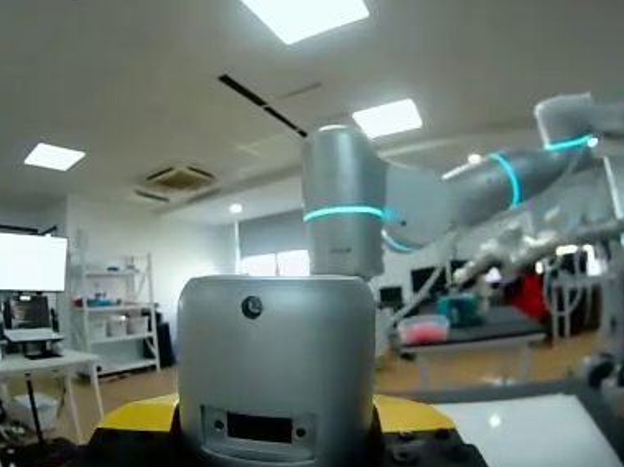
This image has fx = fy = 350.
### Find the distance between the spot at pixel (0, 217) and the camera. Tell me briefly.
From the viewpoint of this photo, the spot at pixel (0, 217) is 3.74 m away.

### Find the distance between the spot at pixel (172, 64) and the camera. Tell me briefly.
From the viewpoint of this photo, the spot at pixel (172, 64) is 2.12 m away.

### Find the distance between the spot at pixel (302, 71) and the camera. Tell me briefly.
From the viewpoint of this photo, the spot at pixel (302, 71) is 2.48 m away.

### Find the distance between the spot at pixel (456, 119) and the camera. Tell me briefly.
From the viewpoint of this photo, the spot at pixel (456, 119) is 3.40 m away.

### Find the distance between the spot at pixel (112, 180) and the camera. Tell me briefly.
From the viewpoint of this photo, the spot at pixel (112, 180) is 3.90 m away.

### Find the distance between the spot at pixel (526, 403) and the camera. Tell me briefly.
From the viewpoint of this photo, the spot at pixel (526, 403) is 0.55 m away.

